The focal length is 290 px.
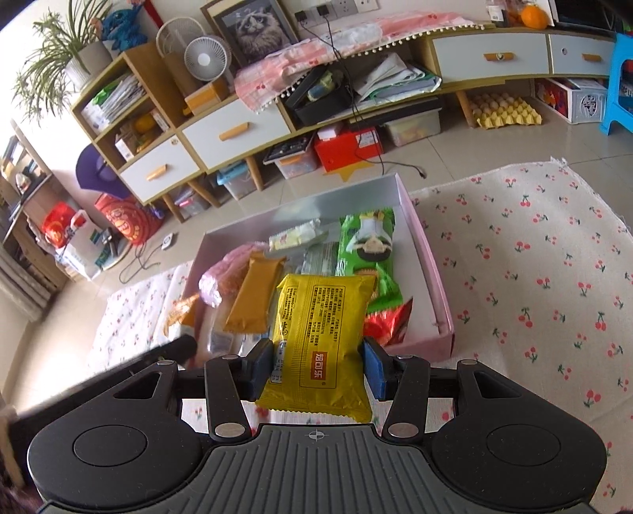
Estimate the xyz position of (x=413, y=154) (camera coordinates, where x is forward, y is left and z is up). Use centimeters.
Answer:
(93.1, -33.2, 41.0)

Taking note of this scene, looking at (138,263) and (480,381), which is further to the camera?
(138,263)

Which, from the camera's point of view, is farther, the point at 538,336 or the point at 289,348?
the point at 538,336

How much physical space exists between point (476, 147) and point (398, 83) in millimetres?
337

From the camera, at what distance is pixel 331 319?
0.448 ft

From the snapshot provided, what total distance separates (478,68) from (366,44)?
0.383 metres

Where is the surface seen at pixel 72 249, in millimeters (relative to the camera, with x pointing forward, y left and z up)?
(1270, 1422, 132)

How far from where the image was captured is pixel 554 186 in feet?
0.799

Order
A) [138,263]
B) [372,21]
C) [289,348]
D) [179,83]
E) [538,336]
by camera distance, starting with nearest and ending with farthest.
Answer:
[289,348]
[538,336]
[372,21]
[179,83]
[138,263]

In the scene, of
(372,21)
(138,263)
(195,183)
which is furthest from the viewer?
(138,263)

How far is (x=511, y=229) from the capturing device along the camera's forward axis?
0.250 metres

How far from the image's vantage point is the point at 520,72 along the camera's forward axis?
662 millimetres

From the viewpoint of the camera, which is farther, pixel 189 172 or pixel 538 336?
pixel 189 172

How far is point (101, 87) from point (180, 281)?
104.0 centimetres

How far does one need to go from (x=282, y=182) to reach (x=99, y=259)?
1.237 meters

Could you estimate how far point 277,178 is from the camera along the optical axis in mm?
1157

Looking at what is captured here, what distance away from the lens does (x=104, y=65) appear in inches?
28.65

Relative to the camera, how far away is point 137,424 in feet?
0.169

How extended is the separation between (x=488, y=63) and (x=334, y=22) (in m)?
0.566

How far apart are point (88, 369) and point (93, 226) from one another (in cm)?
147.2

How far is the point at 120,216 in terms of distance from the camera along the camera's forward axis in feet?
4.053

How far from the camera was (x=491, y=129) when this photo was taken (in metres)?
0.864

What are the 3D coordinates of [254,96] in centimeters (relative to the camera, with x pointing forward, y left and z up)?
(81.7, 20.4, 56.8)
